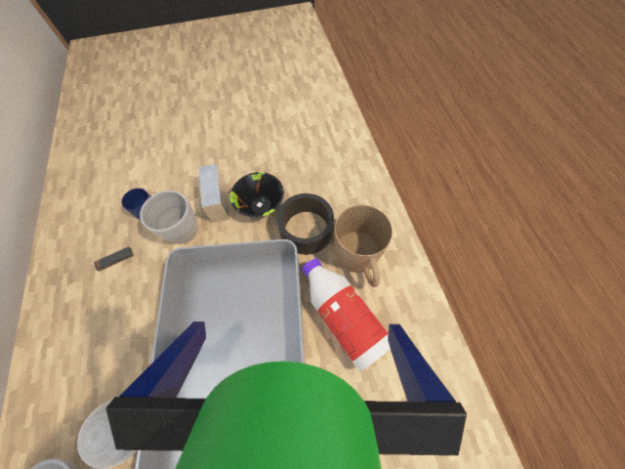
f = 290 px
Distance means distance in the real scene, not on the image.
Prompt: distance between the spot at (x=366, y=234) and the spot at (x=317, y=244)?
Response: 9.6 cm

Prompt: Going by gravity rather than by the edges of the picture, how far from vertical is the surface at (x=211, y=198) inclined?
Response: 89 deg

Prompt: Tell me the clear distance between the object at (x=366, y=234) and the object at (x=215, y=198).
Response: 19.5 cm

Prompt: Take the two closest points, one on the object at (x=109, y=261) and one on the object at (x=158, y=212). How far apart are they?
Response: 6.1 cm

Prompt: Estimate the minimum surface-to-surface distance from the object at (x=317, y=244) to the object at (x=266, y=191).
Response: 0.6 cm

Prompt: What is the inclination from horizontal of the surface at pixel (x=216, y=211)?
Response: 90 deg

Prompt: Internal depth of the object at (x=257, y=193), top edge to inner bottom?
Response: 3.7 cm

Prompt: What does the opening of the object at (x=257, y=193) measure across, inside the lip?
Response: 8.4 cm

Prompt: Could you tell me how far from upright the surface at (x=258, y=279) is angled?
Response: 90 deg

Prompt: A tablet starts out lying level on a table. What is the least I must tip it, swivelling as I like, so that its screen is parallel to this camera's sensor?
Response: 26 deg

